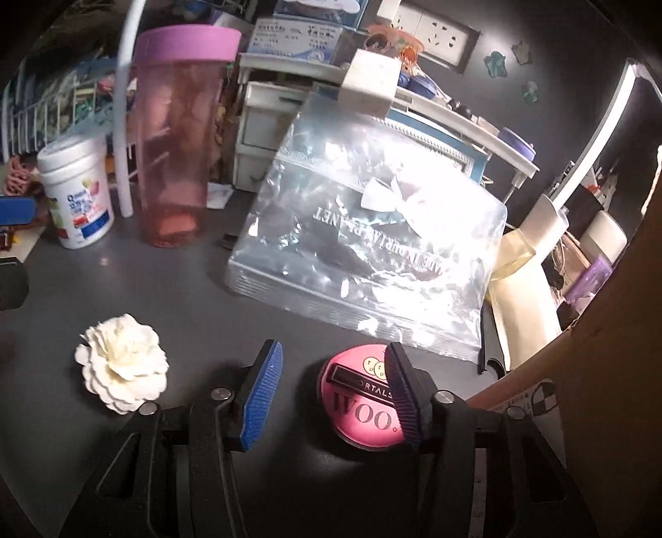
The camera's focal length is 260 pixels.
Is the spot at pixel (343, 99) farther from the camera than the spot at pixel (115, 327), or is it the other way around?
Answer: the spot at pixel (343, 99)
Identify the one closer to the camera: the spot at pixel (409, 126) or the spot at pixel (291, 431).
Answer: the spot at pixel (291, 431)
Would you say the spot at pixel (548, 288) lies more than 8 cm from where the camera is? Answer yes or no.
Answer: yes
